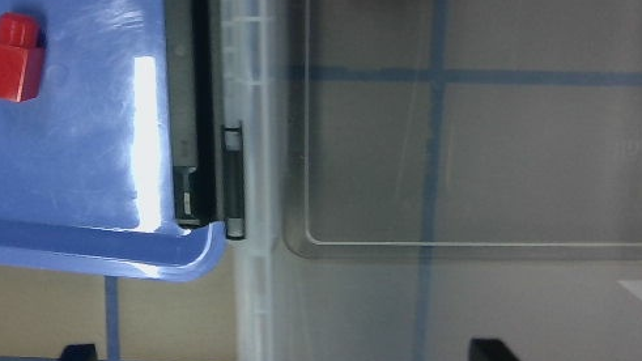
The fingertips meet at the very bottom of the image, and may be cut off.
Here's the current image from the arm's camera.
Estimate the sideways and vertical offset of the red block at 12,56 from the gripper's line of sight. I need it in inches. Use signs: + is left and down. [6.4, -3.3]
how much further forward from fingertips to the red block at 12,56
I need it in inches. 10.2
